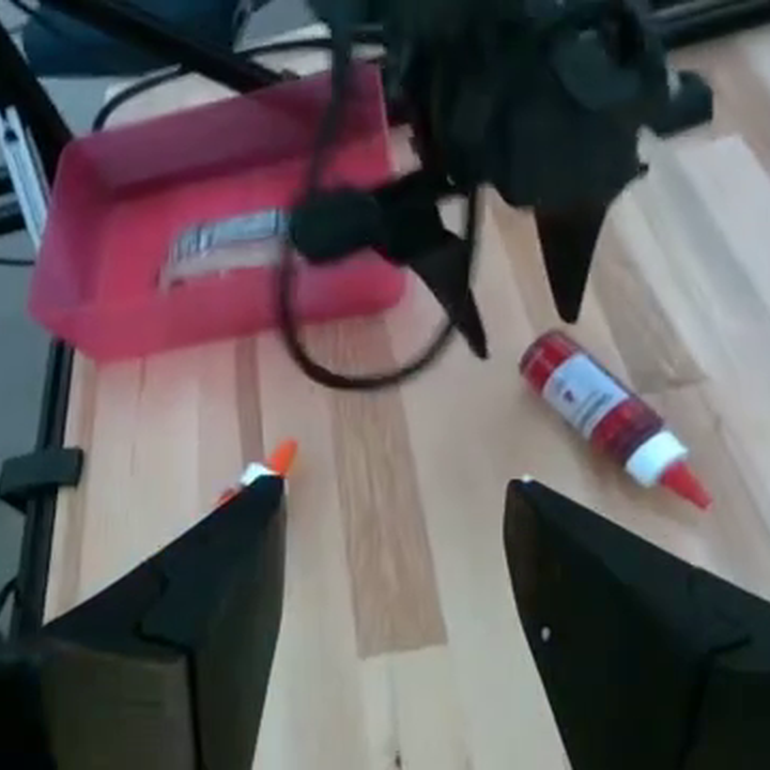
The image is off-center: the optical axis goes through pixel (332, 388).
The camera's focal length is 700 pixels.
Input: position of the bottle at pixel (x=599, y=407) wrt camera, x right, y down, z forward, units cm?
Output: [13.9, 1.0, 36.0]
